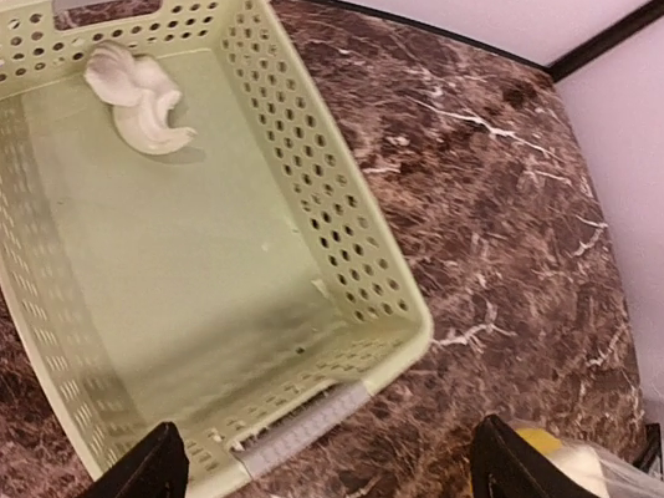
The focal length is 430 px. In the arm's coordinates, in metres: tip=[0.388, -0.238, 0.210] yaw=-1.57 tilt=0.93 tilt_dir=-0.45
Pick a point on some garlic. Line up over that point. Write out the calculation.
Garlic: at (138, 89)
Where the gripper would land: (179, 403)
Gap right in the picture ≈ -0.057 m
Gap up in the picture ≈ 0.190 m
Picture right, in the arm's axes = (cos(yaw), sin(yaw)) = (cos(-1.57), sin(-1.57)) = (0.001, -1.000)
Picture up, in the arm's axes = (-sin(yaw), cos(yaw)) = (1.000, 0.001)
Move = gap right · picture right + gap up · picture up = -0.057 · (0.001, -1.000) + 0.190 · (1.000, 0.001) = (0.190, 0.057) m
Target = tip + move = (0.388, -0.238) + (0.190, 0.057) = (0.578, -0.181) m
Length of the move = √(0.190² + 0.057²) = 0.198 m
Lined up before the move (within 0.02 m)? 0.198 ≥ 0.02, so no
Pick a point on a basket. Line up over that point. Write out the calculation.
Basket: at (204, 288)
Where the gripper would land: (179, 403)
Gap right in the picture ≈ 0.013 m
Gap up in the picture ≈ 0.078 m
Picture right, in the arm's axes = (cos(yaw), sin(yaw)) = (cos(-1.57), sin(-1.57)) = (0.001, -1.000)
Picture up, in the arm's axes = (-sin(yaw), cos(yaw)) = (1.000, 0.001)
Move = gap right · picture right + gap up · picture up = 0.013 · (0.001, -1.000) + 0.078 · (1.000, 0.001) = (0.078, -0.013) m
Target = tip + move = (0.388, -0.238) + (0.078, -0.013) = (0.466, -0.251) m
Length of the move = √(0.078² + (-0.013)²) = 0.079 m
Lined up before the move (within 0.02 m)? 0.079 ≥ 0.02, so no
